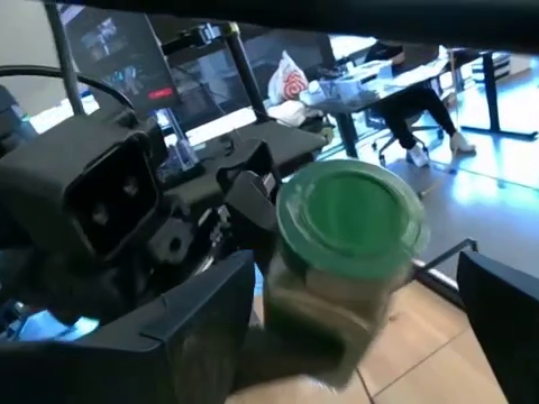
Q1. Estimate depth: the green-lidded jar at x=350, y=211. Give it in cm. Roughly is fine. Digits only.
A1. 11

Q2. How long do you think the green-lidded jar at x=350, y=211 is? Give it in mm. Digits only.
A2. 66

